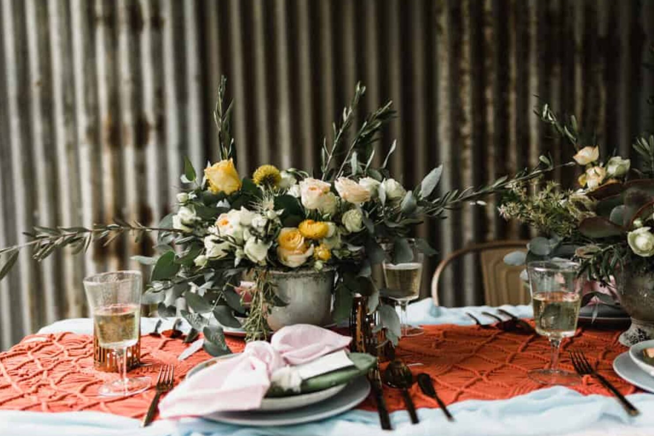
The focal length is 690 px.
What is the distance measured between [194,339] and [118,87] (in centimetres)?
155

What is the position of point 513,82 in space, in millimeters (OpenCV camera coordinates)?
(773, -560, 2887)

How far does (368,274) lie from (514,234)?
1.75 m

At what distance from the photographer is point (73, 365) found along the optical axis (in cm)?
140

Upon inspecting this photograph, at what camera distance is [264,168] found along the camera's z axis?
1.45 m

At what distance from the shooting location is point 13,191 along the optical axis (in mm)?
2785

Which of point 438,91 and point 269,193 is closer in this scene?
point 269,193

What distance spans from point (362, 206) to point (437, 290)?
108 cm

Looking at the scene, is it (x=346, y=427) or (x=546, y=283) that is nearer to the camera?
(x=346, y=427)

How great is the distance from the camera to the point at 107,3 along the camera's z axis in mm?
2735

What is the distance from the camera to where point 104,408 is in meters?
1.13

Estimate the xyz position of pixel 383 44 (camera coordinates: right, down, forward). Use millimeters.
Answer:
(232, -712, 2846)

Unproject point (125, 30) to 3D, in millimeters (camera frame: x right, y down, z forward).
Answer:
(-807, -749, 2750)

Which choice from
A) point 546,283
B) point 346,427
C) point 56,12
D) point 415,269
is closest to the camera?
point 346,427

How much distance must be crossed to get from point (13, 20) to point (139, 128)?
0.65m

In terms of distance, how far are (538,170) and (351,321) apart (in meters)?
0.50

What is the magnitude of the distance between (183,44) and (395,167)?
100 centimetres

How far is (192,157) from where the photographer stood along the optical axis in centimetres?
282

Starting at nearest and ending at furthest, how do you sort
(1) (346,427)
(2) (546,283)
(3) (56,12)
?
(1) (346,427), (2) (546,283), (3) (56,12)

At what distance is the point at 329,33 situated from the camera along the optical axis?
2822 mm

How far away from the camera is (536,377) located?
125 centimetres

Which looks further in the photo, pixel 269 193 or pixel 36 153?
pixel 36 153

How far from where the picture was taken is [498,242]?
2.40 m
